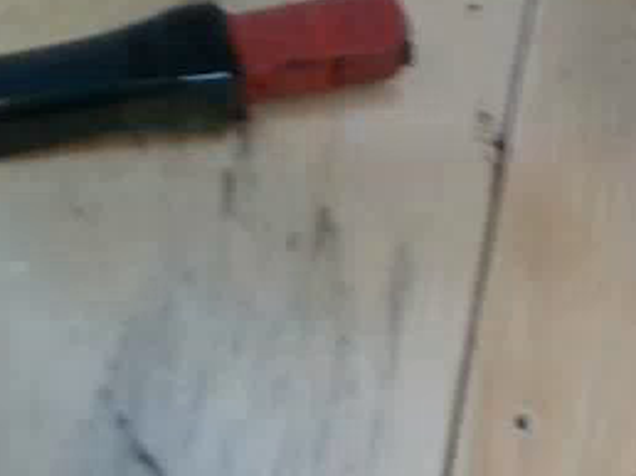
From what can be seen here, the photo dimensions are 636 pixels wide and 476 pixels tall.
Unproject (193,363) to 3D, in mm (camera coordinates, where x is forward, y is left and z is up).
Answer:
(369, 31, -31)

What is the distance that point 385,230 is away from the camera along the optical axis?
15.48 inches

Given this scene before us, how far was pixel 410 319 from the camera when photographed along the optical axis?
1.250 feet

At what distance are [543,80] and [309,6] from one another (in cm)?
7.1

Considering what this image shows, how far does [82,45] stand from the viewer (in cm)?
38.9

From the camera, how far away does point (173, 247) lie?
38.4 centimetres

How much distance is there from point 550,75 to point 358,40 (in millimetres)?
62

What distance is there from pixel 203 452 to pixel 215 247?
0.186 ft

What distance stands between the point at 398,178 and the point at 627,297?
0.067 meters

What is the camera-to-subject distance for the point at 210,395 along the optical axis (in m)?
0.365

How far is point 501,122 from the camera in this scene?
414 millimetres

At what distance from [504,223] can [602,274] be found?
0.094 feet

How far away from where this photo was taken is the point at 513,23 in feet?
1.416

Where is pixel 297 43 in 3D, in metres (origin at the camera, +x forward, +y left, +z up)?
(0.392, 0.006, 0.051)

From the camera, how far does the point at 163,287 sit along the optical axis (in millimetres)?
378

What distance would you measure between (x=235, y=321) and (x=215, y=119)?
58 mm

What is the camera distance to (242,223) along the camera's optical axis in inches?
15.34

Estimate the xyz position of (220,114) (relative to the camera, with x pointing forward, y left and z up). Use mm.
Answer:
(398, 26, 33)
